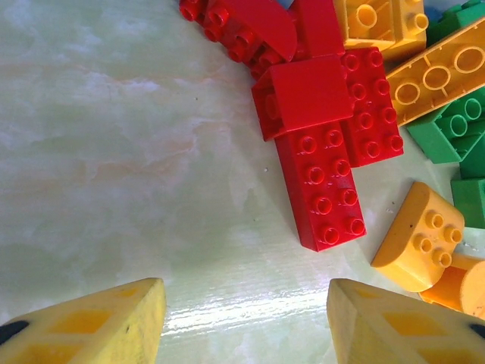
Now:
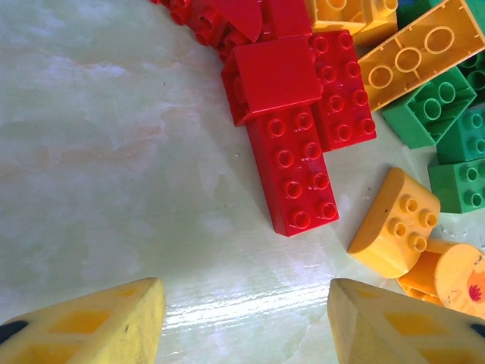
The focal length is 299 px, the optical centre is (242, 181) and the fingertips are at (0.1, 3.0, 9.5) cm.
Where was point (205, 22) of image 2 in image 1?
[241, 41]
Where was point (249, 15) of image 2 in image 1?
[285, 35]
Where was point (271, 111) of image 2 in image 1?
[304, 129]
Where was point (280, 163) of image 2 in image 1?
[311, 179]
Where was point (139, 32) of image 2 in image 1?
[173, 48]
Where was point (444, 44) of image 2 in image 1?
[474, 64]
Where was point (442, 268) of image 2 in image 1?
[468, 284]
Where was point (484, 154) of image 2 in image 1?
out of view
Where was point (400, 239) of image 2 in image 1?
[425, 254]
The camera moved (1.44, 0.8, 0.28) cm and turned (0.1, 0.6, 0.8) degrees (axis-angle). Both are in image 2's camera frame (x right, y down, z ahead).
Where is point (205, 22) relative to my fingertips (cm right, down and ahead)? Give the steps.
Same point in image 1: (241, 41)
Lens distortion: small
Without the rotation = (241, 41) rotated by (-0.1, -0.6, -0.8) degrees = (236, 42)
Parallax in x = 236 - 205 = 31 px
Pixels from centre = 236 - 242 = -6 px
Depth = (focal length * move right - pixels from centre * move ahead) / parallax = (299 * 1.44 - (-6) * 0.28) / 31 = (430.56 - (-1.68)) / 31 = 432.24 / 31 = 13.9 cm
Right of the camera = (x - centre x) * depth / focal length = (205 - 242) * 13.9 / 299 = -1.7 cm
Down from the camera = (y - centre y) * depth / focal length = (22 - 181) * 13.9 / 299 = -7.4 cm
Offset = (right, down, depth) - fingertips = (-1.7, -7.4, 13.9) - (0.1, 3.0, 9.5) = (-1.8, -10.4, 4.4) cm
Between the fingers? no
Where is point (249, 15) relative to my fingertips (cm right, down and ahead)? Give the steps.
Same point in image 1: (285, 35)
Lens distortion: small
Without the rotation = (285, 35) rotated by (-0.1, -0.6, -0.8) degrees = (280, 35)
Parallax in x = 280 - 249 = 31 px
Pixels from centre = 280 - 242 = 38 px
Depth = (focal length * move right - pixels from centre * move ahead) / parallax = (299 * 1.44 - 38 * 0.28) / 31 = (430.56 - 10.64) / 31 = 419.92 / 31 = 13.5 cm
Right of the camera = (x - centre x) * depth / focal length = (249 - 242) * 13.5 / 299 = 0.3 cm
Down from the camera = (y - centre y) * depth / focal length = (15 - 181) * 13.5 / 299 = -7.5 cm
Offset = (right, down, depth) - fingertips = (0.3, -7.5, 13.5) - (0.1, 3.0, 9.5) = (0.2, -10.5, 4.0) cm
Between the fingers? no
